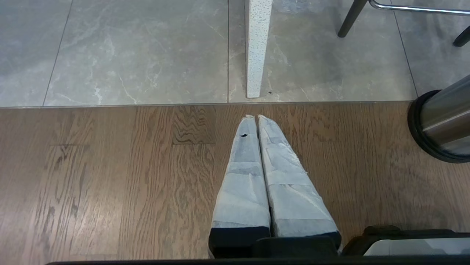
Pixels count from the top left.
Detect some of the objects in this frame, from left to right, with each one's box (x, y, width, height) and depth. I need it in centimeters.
- white speckled panel: [245, 0, 28, 98], 44.0 cm
- metal trash can: [408, 75, 62, 88], 62.3 cm

